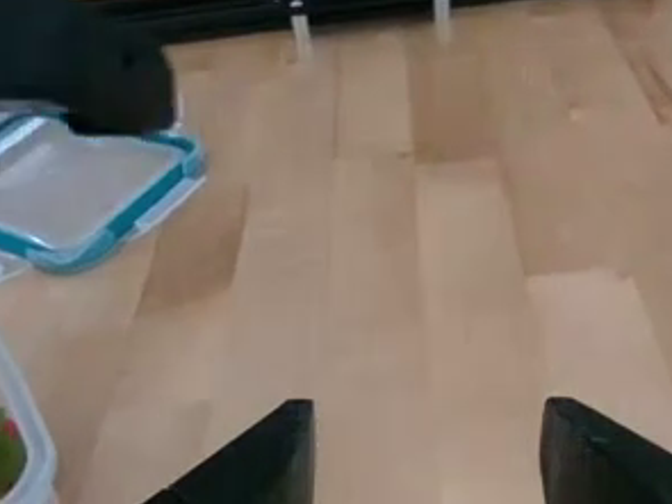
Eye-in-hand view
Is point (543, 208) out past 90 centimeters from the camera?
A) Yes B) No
B)

